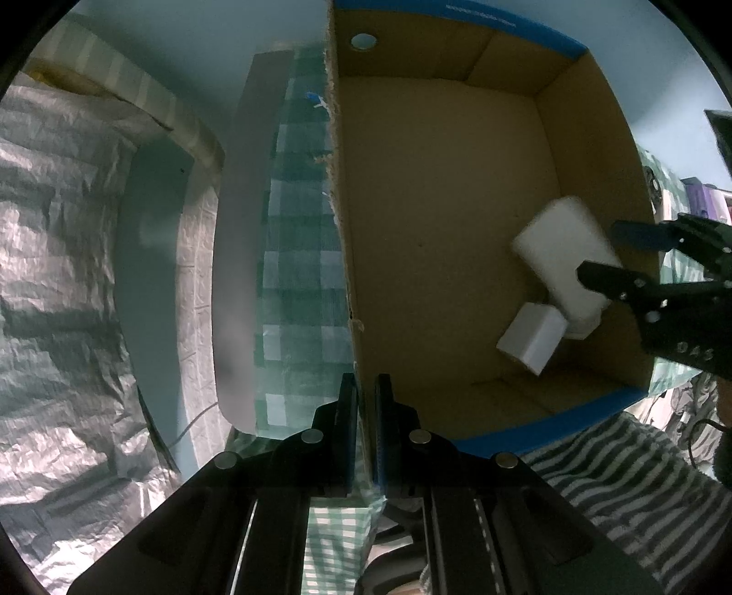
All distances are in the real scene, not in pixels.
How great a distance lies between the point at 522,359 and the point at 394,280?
117mm

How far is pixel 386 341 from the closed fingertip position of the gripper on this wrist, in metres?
0.092

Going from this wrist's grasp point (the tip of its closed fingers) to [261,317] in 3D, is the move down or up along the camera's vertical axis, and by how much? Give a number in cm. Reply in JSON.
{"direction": "up", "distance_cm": 2.6}

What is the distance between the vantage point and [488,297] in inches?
8.72

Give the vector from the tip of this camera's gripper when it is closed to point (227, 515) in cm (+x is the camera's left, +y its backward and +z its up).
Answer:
(3.4, 8.0, -1.8)

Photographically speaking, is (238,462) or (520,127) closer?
(238,462)

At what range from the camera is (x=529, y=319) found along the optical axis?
0.199 meters

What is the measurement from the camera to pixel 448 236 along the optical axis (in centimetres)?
21.7

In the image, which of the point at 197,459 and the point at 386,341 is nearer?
the point at 386,341

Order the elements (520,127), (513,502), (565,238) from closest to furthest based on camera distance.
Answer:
(513,502)
(565,238)
(520,127)

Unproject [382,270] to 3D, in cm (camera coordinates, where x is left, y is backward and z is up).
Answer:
(-1.5, -21.6, 2.9)

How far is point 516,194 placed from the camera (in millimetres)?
215

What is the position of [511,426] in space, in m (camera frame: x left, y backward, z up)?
(-0.092, -0.146, -0.074)

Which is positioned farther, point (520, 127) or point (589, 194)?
point (520, 127)

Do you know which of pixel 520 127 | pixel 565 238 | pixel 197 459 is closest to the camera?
pixel 565 238

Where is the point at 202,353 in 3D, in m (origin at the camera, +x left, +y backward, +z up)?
(0.385, -0.589, -0.110)

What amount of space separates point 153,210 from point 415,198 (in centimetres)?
45.7

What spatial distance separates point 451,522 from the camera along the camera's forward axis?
0.047m

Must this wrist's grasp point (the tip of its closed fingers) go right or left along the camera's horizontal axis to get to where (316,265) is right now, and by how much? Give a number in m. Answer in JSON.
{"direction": "left", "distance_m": 0.037}

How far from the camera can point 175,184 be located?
0.424 m

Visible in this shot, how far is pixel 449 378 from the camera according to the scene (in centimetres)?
22.5

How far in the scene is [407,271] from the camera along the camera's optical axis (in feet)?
0.715

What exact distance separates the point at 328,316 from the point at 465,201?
14.9 centimetres

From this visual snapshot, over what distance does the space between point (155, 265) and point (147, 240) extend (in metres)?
0.053

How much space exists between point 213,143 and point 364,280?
302 millimetres

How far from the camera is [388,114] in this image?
20.5cm

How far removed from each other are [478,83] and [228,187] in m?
0.265
